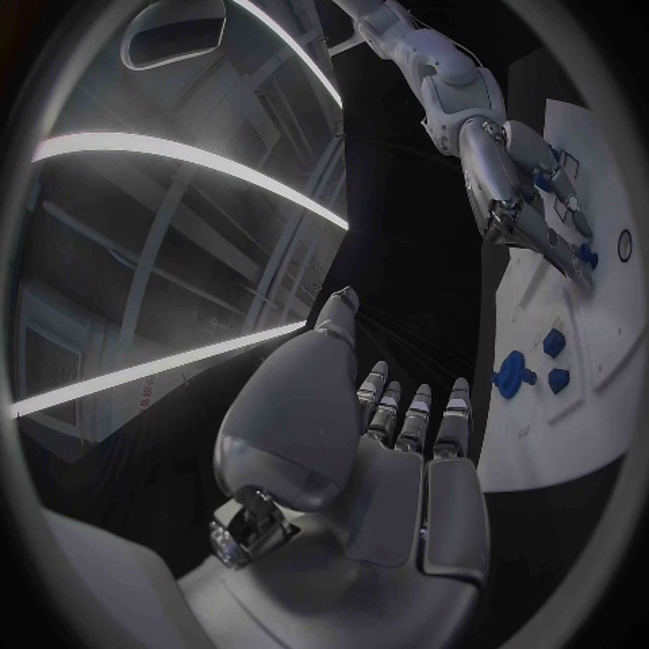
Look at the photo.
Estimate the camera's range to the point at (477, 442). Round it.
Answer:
Close to 0.23 meters.
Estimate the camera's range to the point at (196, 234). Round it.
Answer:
Close to 1.74 meters.
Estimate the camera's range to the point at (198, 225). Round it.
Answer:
Close to 1.72 meters.
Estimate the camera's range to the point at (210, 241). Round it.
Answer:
Close to 1.92 meters.
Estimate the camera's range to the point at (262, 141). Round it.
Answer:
Close to 1.84 meters.
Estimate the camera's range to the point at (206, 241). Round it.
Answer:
Close to 1.87 meters.
